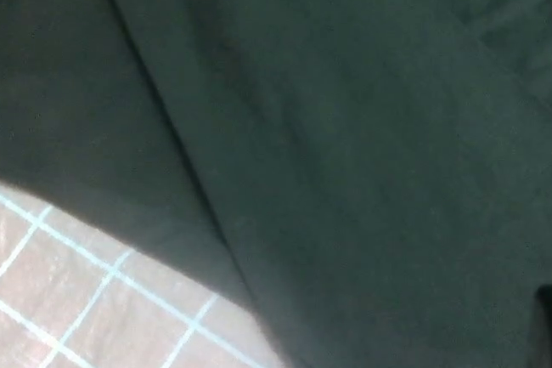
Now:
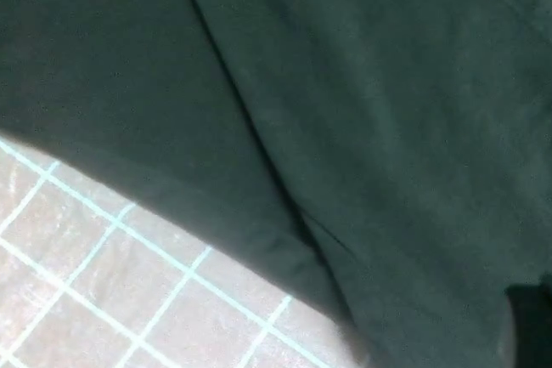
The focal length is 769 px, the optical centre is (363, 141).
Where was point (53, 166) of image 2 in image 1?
[45, 212]
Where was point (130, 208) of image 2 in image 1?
[127, 255]
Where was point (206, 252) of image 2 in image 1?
[212, 301]
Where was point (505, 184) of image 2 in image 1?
[537, 212]
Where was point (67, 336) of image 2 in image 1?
out of view
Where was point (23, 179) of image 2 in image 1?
[13, 228]
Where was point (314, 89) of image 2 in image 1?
[323, 116]
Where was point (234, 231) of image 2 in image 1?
[241, 276]
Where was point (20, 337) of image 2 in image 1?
out of view
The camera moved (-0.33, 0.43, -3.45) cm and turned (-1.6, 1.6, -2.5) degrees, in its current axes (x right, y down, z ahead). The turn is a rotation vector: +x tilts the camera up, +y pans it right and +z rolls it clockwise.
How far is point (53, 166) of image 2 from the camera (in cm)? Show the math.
Match in image 1: (45, 212)
Lens distortion: small
Corrected for the turn = (45, 212) rotated by (1.6, -1.6, 2.5) degrees = (18, 177)
Shift in x = 18 - 53 = -35 px
Pixels from centre = 18 - 363 = -345 px
Depth = (focal length * move right - pixels from centre * move ahead) / shift = (769 * (-0.33) - (-345) * (-3.45)) / (-35) = (-253.77 - 1190.25) / (-35) = -1444.02 / (-35) = 41.3 cm
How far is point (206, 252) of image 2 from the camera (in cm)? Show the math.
Match in image 1: (212, 301)
Lens distortion: small
Corrected for the turn = (212, 301) rotated by (1.6, -1.6, 2.5) degrees = (184, 272)
Shift in x = 184 - 206 = -22 px
Pixels from centre = 184 - 363 = -179 px
Depth = (focal length * move right - pixels from centre * move ahead) / shift = (769 * (-0.33) - (-179) * (-3.45)) / (-22) = (-253.77 - 617.55) / (-22) = -871.32 / (-22) = 39.6 cm
